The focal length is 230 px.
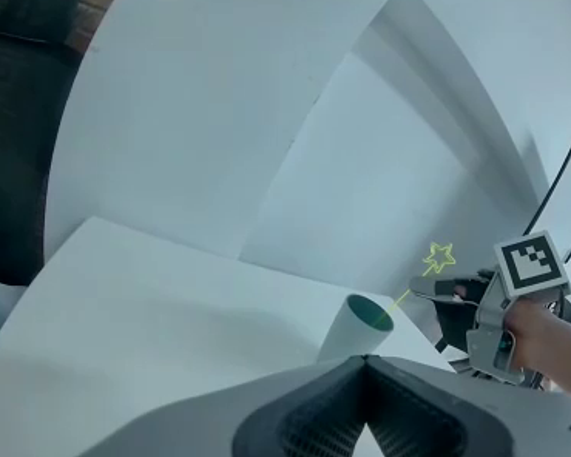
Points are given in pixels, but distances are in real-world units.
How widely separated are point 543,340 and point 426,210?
76.7 centimetres

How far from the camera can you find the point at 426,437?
0.05 m

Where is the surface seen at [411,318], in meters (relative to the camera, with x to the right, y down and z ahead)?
(0.665, 0.502, 1.082)

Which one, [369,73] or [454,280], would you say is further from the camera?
[369,73]

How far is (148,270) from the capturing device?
0.36 m

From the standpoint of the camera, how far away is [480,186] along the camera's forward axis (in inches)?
31.28

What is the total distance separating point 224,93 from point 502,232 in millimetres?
1494

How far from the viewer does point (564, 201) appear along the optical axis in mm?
539

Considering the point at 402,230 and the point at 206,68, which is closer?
the point at 206,68

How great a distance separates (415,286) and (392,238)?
0.60 metres

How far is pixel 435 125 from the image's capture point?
0.65 metres

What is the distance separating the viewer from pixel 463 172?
0.75m

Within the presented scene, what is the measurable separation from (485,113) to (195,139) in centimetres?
85.3

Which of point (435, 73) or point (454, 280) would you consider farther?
point (435, 73)

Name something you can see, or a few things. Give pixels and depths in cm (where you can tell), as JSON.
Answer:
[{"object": "cup", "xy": [357, 328], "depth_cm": 26.9}, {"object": "star", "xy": [437, 260]}]

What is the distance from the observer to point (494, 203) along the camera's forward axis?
85.8cm

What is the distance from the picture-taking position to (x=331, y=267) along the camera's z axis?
813 mm

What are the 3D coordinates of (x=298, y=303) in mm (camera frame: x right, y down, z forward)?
(22, 151, 463)
